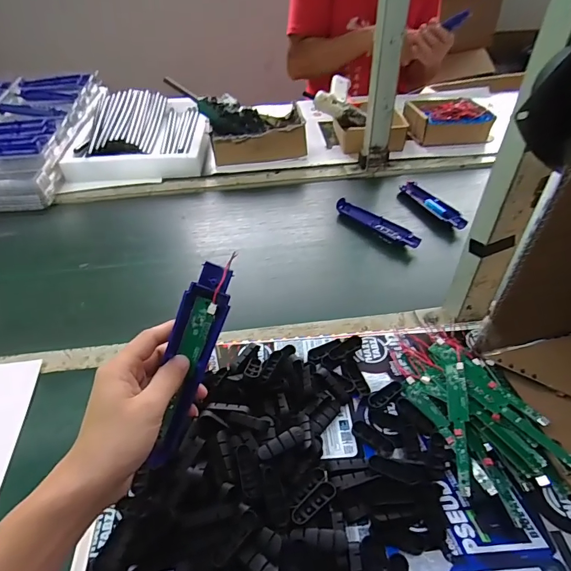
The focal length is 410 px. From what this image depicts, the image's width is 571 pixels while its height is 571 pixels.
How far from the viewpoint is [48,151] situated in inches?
33.37

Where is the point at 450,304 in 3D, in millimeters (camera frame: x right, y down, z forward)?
(222, 26, 553)

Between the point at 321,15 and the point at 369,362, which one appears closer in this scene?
the point at 369,362

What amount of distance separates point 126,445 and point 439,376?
0.34 meters

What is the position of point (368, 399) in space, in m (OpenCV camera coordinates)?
(0.093, 0.128, 0.451)

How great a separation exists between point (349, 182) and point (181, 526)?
2.462 feet

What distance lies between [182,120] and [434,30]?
682mm

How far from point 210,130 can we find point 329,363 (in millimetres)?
648

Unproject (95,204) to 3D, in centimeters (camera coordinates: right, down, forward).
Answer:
(-38.4, -16.2, 84.0)

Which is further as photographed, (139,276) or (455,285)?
(139,276)

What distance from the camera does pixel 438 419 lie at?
435 millimetres

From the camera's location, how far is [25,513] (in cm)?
24.5

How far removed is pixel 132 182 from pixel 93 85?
19.47 inches

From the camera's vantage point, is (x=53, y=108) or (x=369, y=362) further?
(x=53, y=108)

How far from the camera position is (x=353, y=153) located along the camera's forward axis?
94.1cm

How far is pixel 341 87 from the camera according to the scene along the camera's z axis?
1.07 metres

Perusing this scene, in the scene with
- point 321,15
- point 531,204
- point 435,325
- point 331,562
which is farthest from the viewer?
point 321,15

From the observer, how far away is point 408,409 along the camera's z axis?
44.1 centimetres

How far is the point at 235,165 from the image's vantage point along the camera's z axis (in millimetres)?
916

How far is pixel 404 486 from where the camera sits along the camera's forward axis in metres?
0.37

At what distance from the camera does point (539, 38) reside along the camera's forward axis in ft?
1.22

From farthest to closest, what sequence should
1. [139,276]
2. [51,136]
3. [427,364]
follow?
[51,136] → [139,276] → [427,364]

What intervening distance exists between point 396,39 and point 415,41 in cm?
44.5
